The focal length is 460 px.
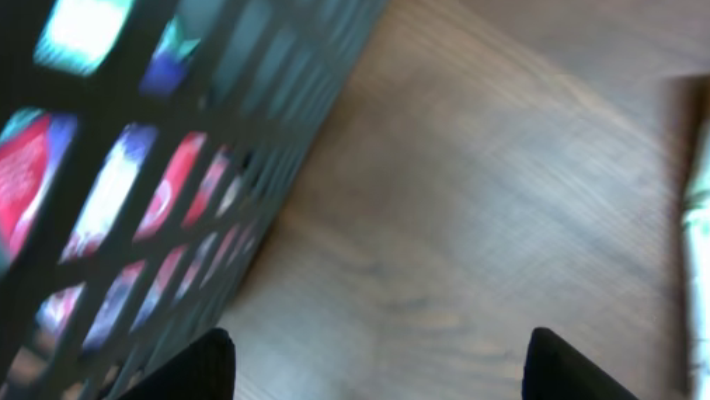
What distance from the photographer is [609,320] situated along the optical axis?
0.898ft

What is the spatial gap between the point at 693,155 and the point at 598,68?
0.076 m

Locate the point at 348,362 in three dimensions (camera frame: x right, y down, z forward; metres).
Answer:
(-0.004, 0.108, 0.304)

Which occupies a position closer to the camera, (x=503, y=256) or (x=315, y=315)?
(x=503, y=256)

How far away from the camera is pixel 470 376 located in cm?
29.1

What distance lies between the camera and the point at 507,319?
0.933 feet

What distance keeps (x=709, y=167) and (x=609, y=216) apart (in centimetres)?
5.7

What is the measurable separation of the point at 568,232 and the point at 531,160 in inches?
1.96

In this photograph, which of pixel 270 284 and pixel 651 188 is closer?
pixel 651 188

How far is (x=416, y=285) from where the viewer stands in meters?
0.293

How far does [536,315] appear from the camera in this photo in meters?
0.281

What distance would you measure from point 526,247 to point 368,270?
10.1cm

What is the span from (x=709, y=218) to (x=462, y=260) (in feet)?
0.447

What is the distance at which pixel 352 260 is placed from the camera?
0.983ft

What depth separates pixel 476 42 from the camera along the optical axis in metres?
0.279

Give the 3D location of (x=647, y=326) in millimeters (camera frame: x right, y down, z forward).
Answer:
(178, 77, 270)

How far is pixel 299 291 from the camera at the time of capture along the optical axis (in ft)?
1.007

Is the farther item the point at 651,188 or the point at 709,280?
the point at 651,188

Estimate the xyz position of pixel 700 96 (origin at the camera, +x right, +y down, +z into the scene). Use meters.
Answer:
(0.204, -0.061, 0.259)

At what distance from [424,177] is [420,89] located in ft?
0.184

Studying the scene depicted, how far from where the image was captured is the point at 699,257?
24.2 centimetres
